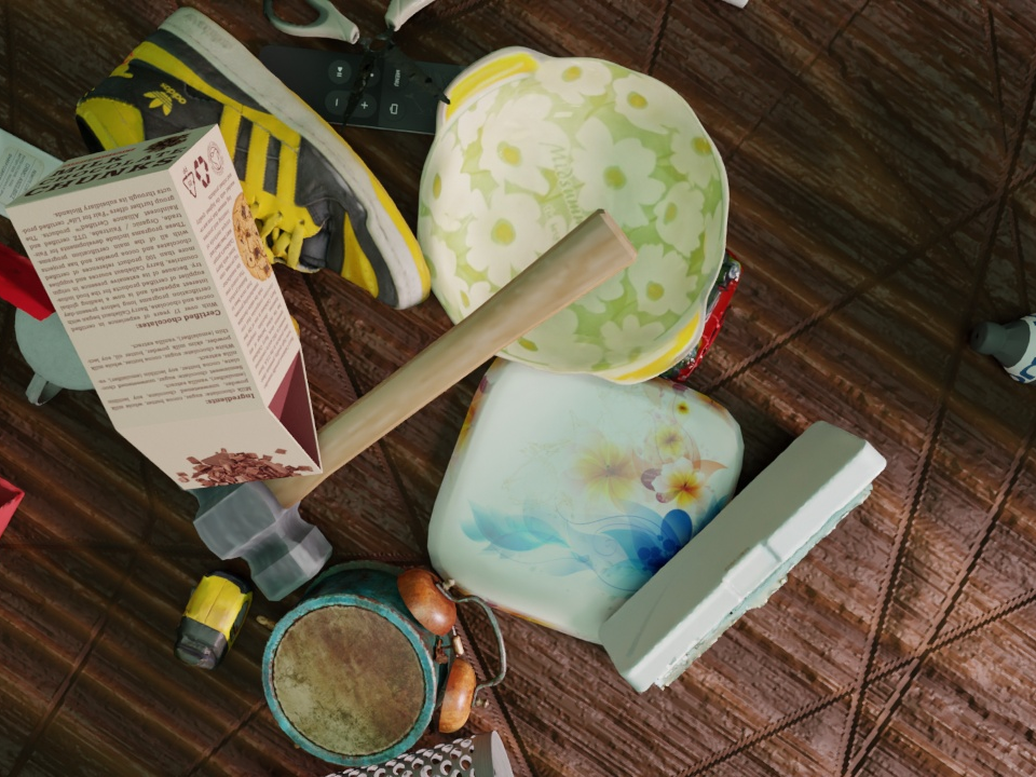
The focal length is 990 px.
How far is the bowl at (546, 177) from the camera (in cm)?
62.4
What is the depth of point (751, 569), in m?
0.580
